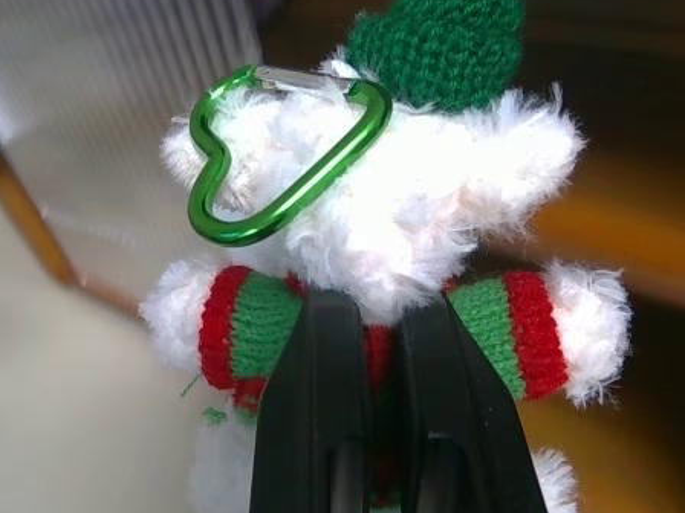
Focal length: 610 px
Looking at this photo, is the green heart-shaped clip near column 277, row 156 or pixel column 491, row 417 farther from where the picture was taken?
The green heart-shaped clip near column 277, row 156
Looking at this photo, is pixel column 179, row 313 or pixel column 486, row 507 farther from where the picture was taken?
Pixel column 179, row 313
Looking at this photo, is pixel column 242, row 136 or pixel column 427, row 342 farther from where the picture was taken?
Pixel column 242, row 136
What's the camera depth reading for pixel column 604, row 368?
9.8 centimeters
